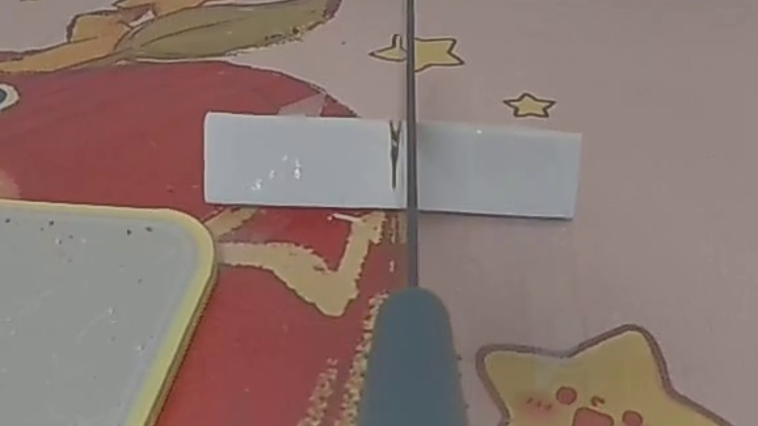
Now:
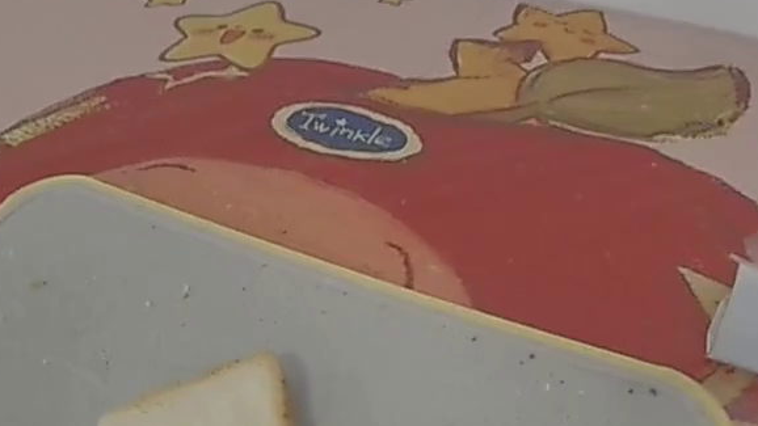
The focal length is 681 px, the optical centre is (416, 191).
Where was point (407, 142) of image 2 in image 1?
[6, 97]
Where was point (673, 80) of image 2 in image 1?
[268, 9]
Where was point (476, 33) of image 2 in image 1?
[98, 6]
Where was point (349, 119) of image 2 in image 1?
out of view
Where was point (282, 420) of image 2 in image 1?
out of view
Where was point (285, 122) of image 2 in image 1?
out of view
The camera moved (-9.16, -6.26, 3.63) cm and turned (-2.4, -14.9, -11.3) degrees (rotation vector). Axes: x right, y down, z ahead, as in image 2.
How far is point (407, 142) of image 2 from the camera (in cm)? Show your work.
Same point in image 1: (6, 97)
Lens distortion: too large to triangulate
Depth ≈ 27.4 cm
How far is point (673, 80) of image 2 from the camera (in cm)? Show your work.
Same point in image 1: (268, 9)
Lens distortion: too large to triangulate
Depth ≈ 32.0 cm
